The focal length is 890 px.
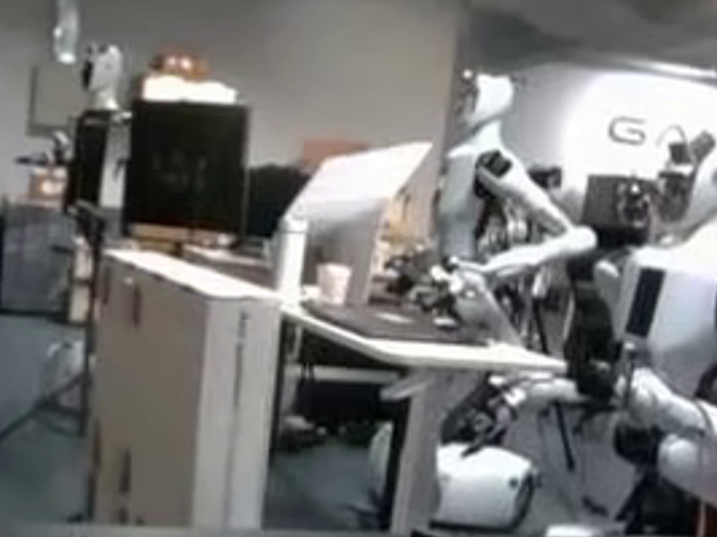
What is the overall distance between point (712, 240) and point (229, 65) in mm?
5532

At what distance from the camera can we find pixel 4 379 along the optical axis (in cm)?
407.1

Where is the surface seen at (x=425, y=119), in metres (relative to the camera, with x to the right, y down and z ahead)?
(0.497, -1.170, 7.331)

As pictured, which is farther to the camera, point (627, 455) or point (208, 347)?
point (627, 455)

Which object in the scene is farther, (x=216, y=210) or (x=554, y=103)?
(x=554, y=103)

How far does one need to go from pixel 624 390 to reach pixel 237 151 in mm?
1053

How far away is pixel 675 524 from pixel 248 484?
4.799 ft

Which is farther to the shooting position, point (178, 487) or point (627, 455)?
point (627, 455)

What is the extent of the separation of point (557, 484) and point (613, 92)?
424.9 cm

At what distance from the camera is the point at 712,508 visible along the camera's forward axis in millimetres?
2118

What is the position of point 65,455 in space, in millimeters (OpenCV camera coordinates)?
(-1093, 694, 3136)

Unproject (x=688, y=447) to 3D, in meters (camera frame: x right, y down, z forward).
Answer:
(0.722, 0.401, 2.064)

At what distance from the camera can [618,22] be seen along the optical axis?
22.571 ft

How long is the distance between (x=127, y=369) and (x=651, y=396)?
983 mm

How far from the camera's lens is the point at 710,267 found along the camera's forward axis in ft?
6.796

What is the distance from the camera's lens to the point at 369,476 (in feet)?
10.445

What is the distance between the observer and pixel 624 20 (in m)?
6.880

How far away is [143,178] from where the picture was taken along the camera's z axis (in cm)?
222.1

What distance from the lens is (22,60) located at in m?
6.856

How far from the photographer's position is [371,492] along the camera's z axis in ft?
10.328

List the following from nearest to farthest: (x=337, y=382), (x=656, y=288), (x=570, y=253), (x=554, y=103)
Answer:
(x=656, y=288)
(x=570, y=253)
(x=337, y=382)
(x=554, y=103)

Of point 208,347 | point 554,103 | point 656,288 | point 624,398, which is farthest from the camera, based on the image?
point 554,103

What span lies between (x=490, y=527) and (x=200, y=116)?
1.676 m
